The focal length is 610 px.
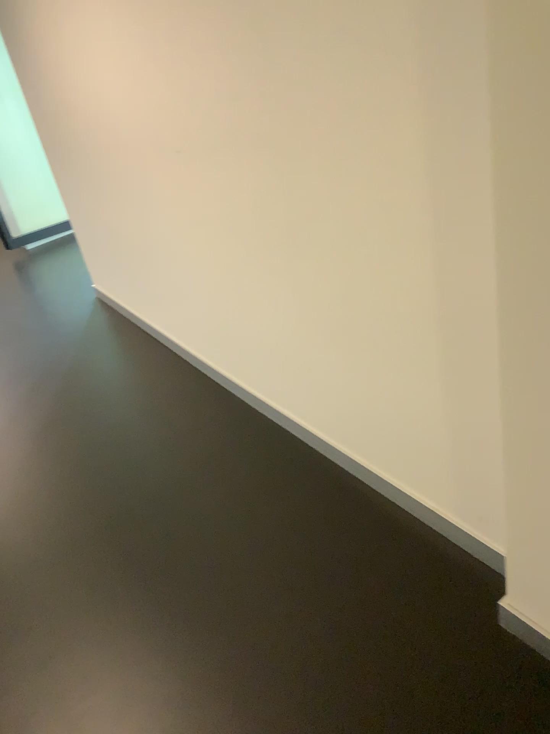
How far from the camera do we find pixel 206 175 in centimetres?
211

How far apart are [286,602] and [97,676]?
54 cm

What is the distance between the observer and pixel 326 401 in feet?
6.78

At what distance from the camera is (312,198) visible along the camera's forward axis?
1.65 metres

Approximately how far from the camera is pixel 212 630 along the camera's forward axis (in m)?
1.68

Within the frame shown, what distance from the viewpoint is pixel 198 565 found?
1.91m

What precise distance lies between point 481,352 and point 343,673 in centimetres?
85

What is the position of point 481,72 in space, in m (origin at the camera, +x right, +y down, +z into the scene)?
(0.35, -0.51, 1.05)

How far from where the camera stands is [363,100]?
133cm

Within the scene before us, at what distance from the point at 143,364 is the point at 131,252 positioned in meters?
0.58

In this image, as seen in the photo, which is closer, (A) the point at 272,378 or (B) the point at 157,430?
(A) the point at 272,378

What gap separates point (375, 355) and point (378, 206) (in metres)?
0.44

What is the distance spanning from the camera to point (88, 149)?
3070mm

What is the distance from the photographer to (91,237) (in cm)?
376

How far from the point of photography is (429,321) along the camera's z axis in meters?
1.46

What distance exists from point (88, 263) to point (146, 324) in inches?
34.6

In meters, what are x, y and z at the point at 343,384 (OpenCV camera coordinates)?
(0.21, 0.06, 1.92)

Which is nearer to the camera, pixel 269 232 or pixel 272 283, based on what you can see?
pixel 269 232

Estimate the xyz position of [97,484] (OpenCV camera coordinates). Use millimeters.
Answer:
(-695, 465, 2379)

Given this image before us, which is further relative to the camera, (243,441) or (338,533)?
(243,441)

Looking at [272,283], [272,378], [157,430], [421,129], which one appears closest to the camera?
[421,129]

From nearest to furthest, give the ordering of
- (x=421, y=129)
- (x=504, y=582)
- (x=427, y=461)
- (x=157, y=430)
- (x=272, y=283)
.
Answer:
(x=421, y=129)
(x=504, y=582)
(x=427, y=461)
(x=272, y=283)
(x=157, y=430)

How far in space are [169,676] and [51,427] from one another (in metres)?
1.56
